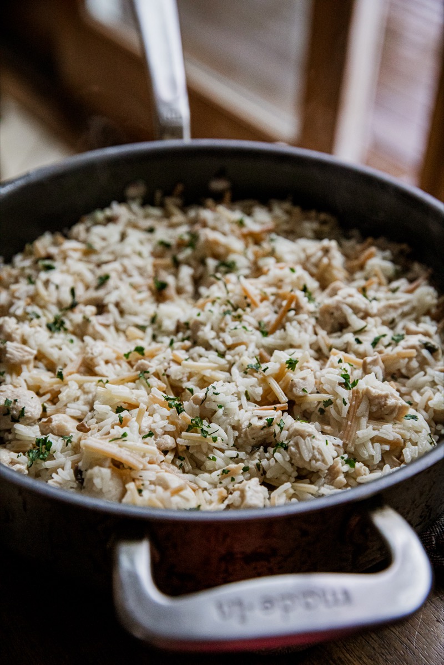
The chicken chunk at (309, 446) has a depth from the camera of 35.0 cm.
Ranking pixel (49, 458) and pixel (23, 205) by depth, the farther comes out as pixel (23, 205).
The camera sees pixel (137, 525) at a depth of 29.7 cm.
